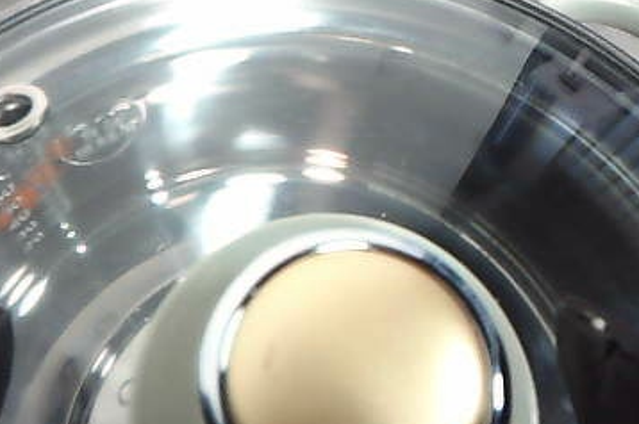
end effector aim correction toward the knob at column 357, row 383	Right 1.1 centimeters and down 0.0 centimeters
